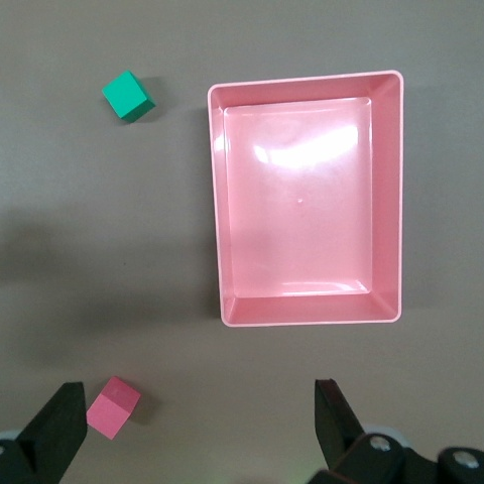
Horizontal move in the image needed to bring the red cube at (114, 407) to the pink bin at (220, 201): right.
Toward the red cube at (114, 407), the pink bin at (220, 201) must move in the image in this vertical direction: down.
